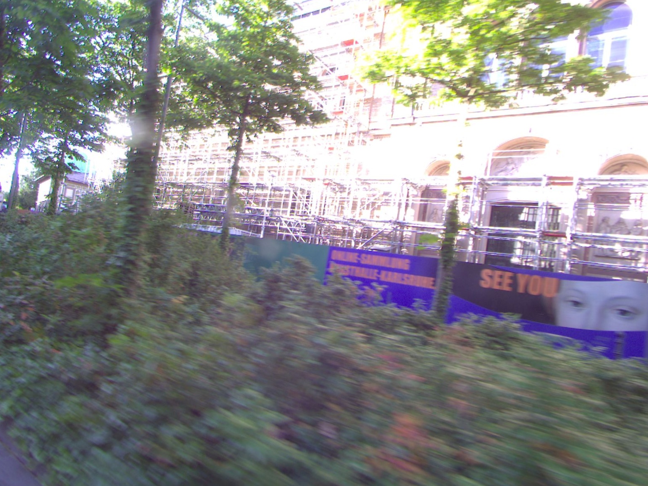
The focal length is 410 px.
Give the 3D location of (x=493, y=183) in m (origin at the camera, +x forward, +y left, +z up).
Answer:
(17.91, -7.24, 2.46)

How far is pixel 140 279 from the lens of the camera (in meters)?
3.85

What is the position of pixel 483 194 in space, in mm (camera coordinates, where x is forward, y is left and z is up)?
(19989, -7621, 2218)

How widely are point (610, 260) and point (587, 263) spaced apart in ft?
8.02

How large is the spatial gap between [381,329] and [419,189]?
1535 centimetres

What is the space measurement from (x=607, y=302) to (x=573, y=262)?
9633 mm

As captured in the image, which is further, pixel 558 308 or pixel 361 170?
pixel 361 170

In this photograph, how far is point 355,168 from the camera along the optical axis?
2072cm

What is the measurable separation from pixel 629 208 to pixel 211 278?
56.1ft

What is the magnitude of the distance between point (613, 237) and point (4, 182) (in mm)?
28567

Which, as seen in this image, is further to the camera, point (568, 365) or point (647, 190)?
point (647, 190)

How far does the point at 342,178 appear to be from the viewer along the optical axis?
837 inches

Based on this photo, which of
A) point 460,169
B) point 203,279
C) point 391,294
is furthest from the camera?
point 391,294

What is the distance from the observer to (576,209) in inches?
627

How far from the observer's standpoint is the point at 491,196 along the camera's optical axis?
781 inches

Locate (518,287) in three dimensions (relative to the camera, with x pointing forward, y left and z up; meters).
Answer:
(7.98, -3.73, -0.83)

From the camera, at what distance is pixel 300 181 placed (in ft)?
74.8

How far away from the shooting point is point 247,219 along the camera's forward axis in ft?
96.9

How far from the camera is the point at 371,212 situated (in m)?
23.6

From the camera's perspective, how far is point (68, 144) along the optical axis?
18.8m

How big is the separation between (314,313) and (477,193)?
14.1 metres

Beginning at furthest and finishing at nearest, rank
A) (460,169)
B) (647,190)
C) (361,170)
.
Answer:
1. (361,170)
2. (647,190)
3. (460,169)

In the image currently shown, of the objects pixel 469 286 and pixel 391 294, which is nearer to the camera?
pixel 469 286
